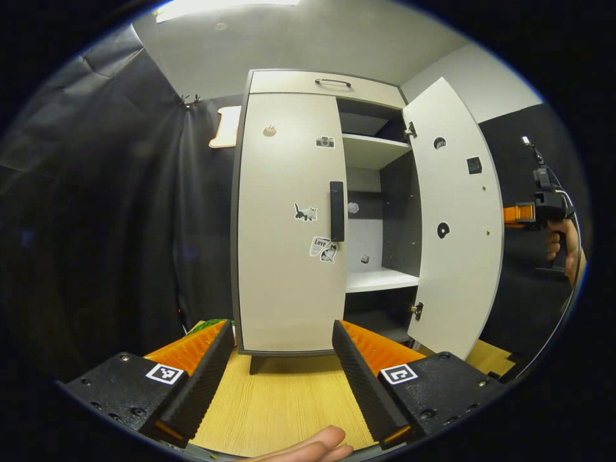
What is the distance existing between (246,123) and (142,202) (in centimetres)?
48.1

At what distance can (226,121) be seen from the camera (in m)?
0.82

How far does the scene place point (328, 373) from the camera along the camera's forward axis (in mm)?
501

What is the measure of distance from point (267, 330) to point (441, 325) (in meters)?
0.45

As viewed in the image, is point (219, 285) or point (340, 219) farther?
point (219, 285)

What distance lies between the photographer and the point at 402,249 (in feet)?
2.07

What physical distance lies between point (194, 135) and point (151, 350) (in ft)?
3.62

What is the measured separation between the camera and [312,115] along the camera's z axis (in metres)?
0.46

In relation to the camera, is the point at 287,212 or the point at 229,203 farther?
the point at 229,203

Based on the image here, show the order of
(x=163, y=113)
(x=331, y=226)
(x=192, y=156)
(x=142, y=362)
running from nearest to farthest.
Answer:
(x=142, y=362), (x=331, y=226), (x=163, y=113), (x=192, y=156)

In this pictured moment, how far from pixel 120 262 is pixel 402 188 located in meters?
0.94

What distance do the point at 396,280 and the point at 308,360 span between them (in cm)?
40.9

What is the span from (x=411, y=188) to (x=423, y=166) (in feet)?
0.34

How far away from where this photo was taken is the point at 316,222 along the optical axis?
0.45 meters

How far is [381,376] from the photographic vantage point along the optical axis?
67mm

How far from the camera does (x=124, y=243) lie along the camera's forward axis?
446 mm

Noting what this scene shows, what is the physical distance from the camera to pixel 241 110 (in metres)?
0.43

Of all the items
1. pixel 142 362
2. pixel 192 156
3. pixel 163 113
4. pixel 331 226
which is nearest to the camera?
pixel 142 362

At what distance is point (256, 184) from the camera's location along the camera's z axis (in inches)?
16.93

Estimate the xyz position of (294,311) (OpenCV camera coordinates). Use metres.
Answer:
(-0.028, 0.212, 0.441)

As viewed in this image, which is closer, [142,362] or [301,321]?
[142,362]

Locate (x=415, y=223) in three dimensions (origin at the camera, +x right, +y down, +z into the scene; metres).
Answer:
(0.326, -0.026, 0.559)

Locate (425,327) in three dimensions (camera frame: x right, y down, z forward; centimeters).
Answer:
(33.5, 29.6, 44.0)
